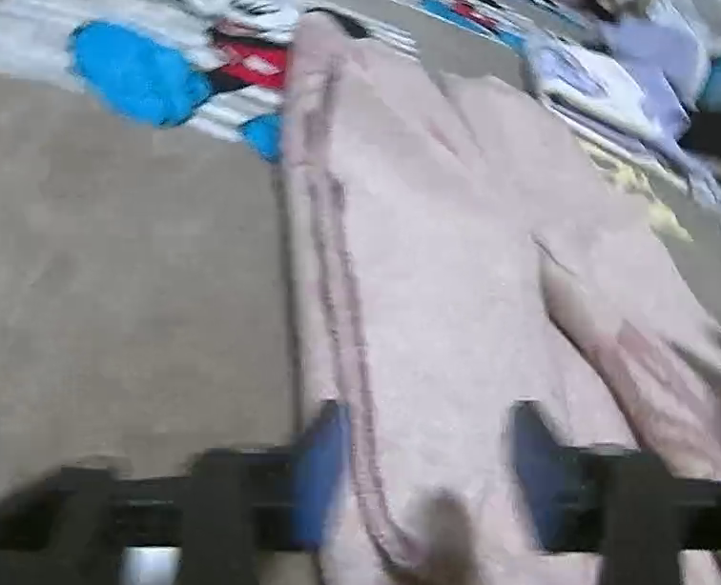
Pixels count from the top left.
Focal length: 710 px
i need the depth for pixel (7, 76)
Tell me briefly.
29.1cm.

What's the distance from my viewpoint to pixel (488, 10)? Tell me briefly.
Somewhere near 92.1cm.

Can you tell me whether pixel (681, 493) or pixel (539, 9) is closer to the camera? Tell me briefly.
pixel (681, 493)

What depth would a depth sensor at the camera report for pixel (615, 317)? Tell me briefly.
Its depth is about 28.6cm.

